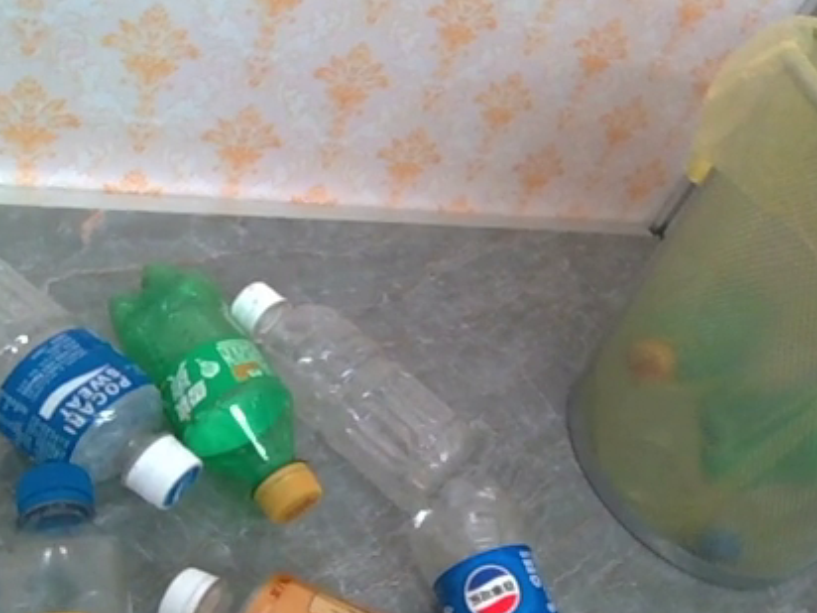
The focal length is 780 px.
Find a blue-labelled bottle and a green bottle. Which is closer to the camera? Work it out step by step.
Blue-labelled bottle: pixel (46, 379), depth ≈ 35.3 cm
Green bottle: pixel (227, 405), depth ≈ 39.4 cm
Comparison: 35.3 < 39.4
Answer: blue-labelled bottle
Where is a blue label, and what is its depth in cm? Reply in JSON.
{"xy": [490, 594], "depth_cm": 37.9}
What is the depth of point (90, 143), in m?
0.535
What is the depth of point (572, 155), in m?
0.746
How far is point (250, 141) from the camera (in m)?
0.587
